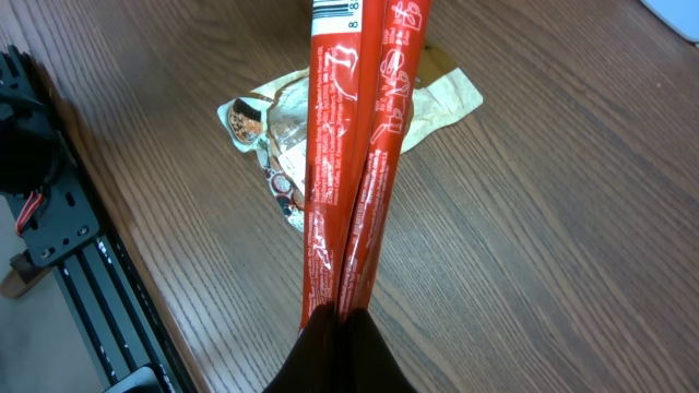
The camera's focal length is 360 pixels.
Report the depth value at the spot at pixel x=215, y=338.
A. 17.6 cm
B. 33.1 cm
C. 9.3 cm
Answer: B.
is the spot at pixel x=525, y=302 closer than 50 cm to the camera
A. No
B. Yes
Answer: B.
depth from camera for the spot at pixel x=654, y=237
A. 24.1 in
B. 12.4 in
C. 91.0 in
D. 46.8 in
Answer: B.
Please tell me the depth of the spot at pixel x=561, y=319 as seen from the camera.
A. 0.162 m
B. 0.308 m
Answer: B.
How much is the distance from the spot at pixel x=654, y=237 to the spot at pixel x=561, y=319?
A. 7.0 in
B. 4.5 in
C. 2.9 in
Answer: B.
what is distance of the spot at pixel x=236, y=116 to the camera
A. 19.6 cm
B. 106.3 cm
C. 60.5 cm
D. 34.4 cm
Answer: D.
